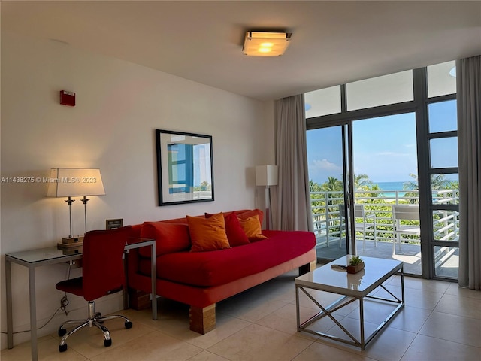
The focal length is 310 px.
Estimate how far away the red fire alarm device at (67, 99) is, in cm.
301.8
